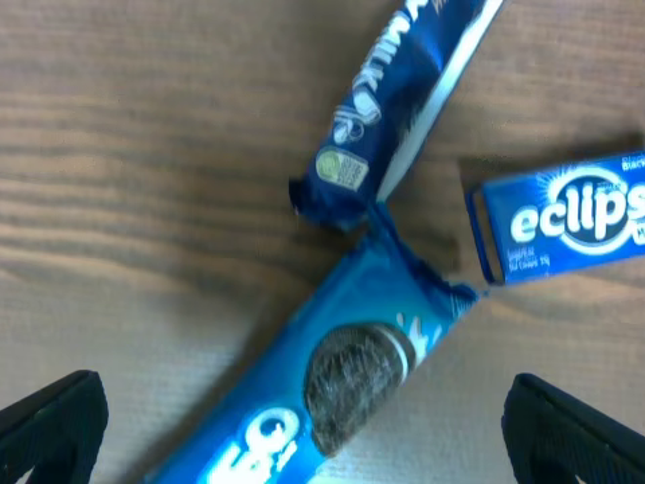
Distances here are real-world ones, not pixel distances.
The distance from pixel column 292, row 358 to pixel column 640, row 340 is 14.3 centimeters.
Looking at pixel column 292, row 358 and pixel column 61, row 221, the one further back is pixel column 61, row 221.
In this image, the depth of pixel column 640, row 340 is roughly 18.0 centimeters.
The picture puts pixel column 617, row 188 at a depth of 16.1 centimeters.
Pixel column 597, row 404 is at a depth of 17.7 centimeters.
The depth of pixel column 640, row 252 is 16.1 centimeters.
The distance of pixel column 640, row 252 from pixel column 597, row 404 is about 6.3 centimeters.
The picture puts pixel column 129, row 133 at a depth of 18.2 centimeters.
